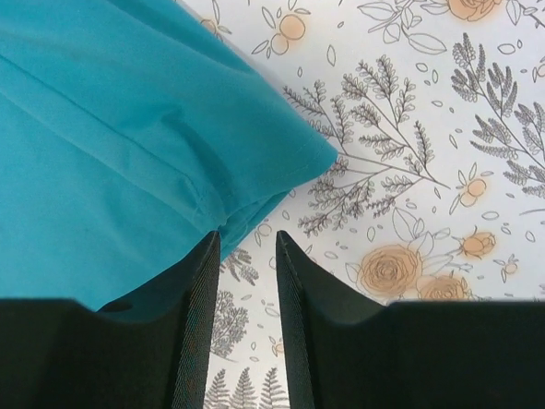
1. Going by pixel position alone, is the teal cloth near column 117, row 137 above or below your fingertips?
In the image, the teal cloth near column 117, row 137 is above the fingertips.
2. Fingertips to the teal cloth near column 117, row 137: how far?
94 mm from the fingertips.
